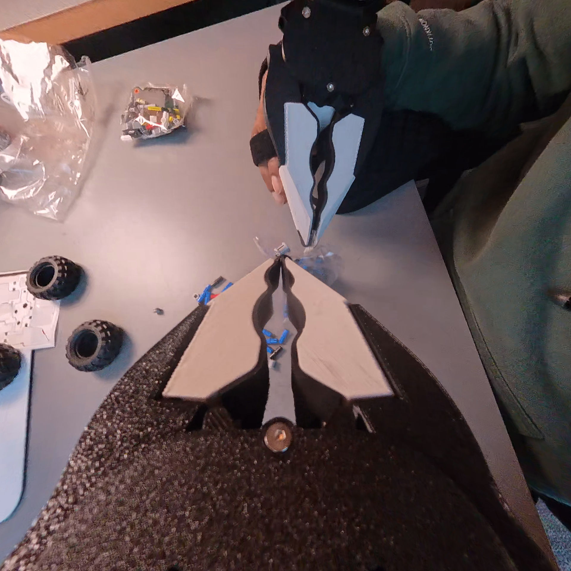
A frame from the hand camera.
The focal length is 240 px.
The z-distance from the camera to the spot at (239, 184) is 0.311 m.
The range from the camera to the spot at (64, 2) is 0.356 m.
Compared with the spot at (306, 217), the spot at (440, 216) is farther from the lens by 0.086 m.
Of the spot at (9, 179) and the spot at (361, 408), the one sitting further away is the spot at (9, 179).
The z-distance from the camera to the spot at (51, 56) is 0.334 m.
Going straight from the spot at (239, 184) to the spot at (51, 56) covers 0.328 m.
